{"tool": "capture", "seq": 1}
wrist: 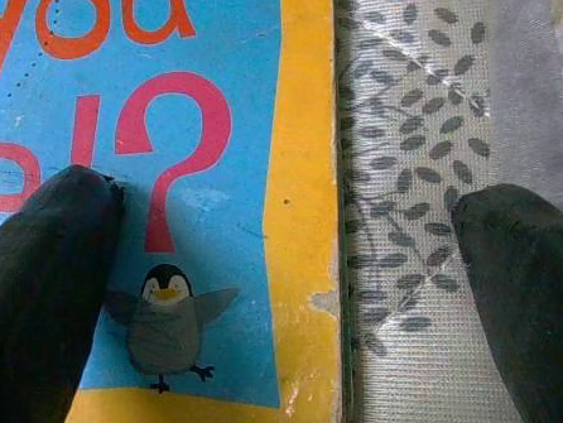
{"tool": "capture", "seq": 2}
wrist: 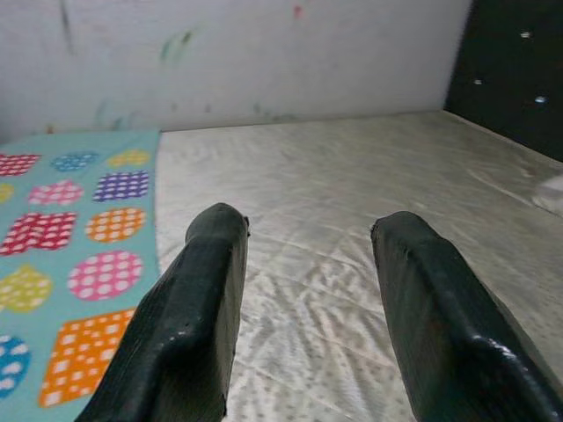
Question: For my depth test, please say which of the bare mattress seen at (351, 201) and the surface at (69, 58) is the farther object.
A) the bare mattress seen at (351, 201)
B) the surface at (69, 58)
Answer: B)

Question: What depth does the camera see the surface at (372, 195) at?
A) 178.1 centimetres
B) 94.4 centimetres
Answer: B)

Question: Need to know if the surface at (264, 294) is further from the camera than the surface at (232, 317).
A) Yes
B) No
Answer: A)

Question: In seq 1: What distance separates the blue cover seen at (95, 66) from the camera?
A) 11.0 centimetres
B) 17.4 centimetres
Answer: A)

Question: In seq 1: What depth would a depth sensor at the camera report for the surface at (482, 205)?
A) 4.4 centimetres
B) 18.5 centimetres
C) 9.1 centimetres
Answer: C)

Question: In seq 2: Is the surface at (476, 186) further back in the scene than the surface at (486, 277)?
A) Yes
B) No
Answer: A)

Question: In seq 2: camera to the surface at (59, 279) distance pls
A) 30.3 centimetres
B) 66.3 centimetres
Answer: B)

